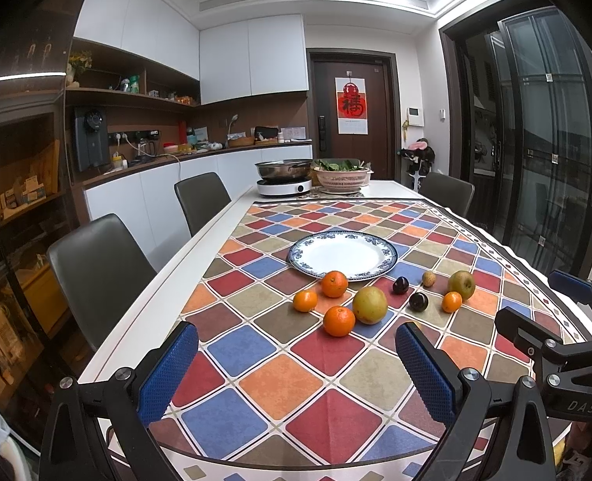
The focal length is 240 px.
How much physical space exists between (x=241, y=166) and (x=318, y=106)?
1.080m

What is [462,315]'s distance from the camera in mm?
282

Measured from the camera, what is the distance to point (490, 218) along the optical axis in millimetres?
1421

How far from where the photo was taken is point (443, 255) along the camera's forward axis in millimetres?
457

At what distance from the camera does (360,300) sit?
28.8 centimetres

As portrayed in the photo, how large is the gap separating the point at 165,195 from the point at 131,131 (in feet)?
2.323

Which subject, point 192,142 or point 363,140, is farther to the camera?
point 363,140

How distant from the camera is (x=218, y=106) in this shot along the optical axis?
205.3 centimetres

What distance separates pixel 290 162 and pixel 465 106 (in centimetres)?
175.0

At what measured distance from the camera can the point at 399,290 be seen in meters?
0.343

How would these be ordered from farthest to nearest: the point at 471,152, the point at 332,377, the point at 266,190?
the point at 471,152
the point at 266,190
the point at 332,377

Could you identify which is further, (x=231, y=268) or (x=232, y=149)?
(x=232, y=149)

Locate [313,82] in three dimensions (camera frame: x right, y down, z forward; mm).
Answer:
(186, -1736, 2206)

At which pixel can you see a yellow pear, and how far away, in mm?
(370,304), 280 mm

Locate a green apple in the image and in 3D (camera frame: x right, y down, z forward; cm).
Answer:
[461, 284], at (25.2, 6.3, 29.8)

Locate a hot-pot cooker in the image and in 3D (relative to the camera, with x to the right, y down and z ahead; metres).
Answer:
(284, 179), at (-0.048, -0.264, 1.011)

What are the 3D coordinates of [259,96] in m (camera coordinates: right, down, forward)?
(-0.338, -1.349, 1.934)

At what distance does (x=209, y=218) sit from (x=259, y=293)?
0.762 m

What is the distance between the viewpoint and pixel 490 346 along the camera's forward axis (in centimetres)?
21.4

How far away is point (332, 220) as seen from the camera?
69.9 cm
